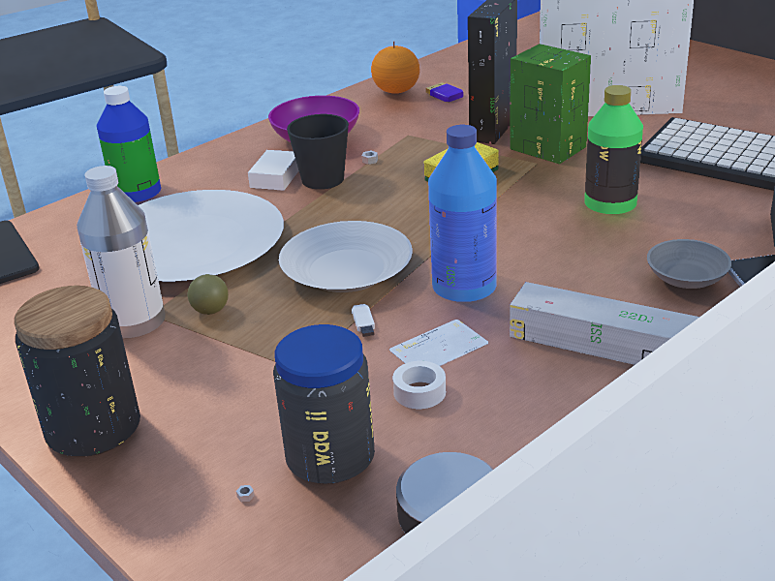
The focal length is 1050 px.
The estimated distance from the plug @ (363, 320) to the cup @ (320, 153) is 316 millimeters.
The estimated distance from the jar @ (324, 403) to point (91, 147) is 2469 millimeters.
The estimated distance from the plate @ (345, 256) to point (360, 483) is 373 millimeters.
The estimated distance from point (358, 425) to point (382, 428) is 85 millimeters.
